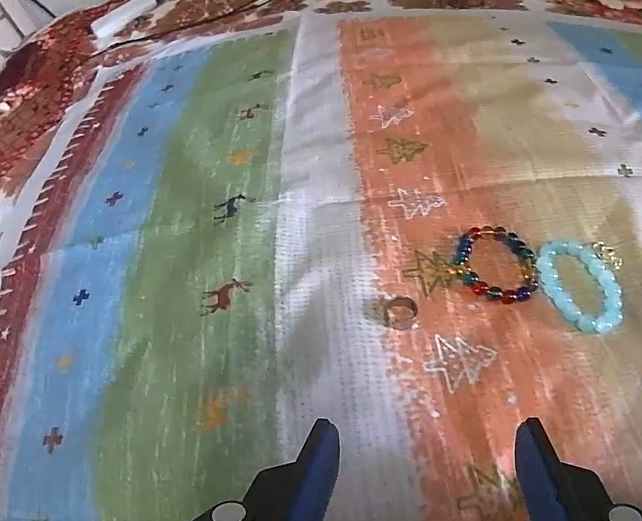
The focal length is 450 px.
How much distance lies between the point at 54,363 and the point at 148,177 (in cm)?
19.5

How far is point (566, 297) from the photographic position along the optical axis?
0.844 feet

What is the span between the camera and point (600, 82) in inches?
17.16

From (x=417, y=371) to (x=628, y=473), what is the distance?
0.133 m

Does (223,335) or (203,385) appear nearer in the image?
(203,385)

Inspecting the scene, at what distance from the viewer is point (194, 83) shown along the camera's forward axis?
53.9 centimetres

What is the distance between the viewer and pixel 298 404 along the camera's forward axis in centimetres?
23.7

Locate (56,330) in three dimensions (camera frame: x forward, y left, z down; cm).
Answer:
(31.0, 21.2, 4.6)

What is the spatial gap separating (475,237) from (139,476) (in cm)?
26.9

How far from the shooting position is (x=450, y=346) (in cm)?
24.9

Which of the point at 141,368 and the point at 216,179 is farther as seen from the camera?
the point at 216,179

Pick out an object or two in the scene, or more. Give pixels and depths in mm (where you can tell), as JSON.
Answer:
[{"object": "light blue bead bracelet", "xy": [582, 286]}, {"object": "striped bedspread", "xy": [199, 278], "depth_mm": 313}, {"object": "small ring", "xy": [398, 311]}, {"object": "multicoloured bead bracelet", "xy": [497, 264]}]

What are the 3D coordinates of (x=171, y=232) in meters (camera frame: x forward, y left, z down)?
(0.351, 0.122, -0.025)

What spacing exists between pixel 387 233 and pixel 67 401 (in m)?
0.256

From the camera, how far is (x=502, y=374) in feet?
0.759

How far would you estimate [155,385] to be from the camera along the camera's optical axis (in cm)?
26.2

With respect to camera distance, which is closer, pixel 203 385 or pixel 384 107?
pixel 203 385

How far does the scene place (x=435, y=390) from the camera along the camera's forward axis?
0.232 m
